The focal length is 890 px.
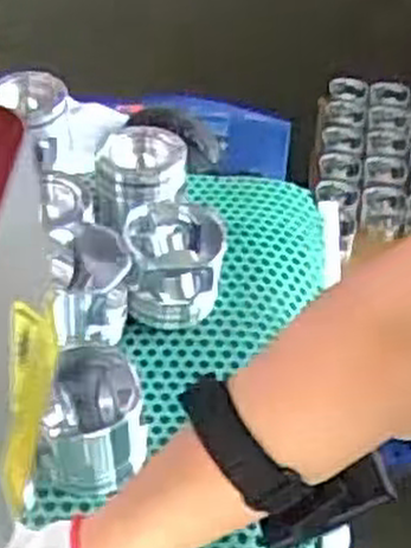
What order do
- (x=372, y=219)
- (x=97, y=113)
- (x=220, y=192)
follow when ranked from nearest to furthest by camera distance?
(x=220, y=192) < (x=97, y=113) < (x=372, y=219)

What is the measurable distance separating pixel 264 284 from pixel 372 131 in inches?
41.52

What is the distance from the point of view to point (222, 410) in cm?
42.0

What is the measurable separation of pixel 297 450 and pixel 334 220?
0.496 meters

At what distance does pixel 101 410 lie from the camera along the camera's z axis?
0.612 meters

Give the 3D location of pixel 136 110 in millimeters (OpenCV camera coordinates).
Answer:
(-71, -169, 919)

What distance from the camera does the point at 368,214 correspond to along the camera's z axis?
1.582 metres

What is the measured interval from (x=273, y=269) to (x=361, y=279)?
0.378m

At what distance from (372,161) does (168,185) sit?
100.0 cm

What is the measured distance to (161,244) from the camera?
2.498 ft

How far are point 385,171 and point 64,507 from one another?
118.6cm

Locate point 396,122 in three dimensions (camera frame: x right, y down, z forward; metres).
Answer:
(0.371, -0.295, 1.752)

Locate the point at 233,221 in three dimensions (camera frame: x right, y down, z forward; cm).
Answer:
(2.5, -4.6, 79.6)

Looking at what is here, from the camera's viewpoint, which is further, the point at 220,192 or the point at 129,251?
the point at 220,192

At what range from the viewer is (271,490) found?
0.414 m

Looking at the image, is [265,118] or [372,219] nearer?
[265,118]

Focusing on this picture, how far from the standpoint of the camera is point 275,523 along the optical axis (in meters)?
0.436

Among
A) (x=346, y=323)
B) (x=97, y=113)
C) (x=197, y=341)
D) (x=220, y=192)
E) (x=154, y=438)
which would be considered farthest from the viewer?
(x=97, y=113)

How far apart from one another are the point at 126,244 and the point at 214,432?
28.6 centimetres

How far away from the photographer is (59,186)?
2.376 ft

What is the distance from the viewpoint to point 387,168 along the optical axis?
5.465ft

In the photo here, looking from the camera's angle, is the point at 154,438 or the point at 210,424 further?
the point at 154,438

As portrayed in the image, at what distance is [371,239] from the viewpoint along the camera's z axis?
154.7 cm
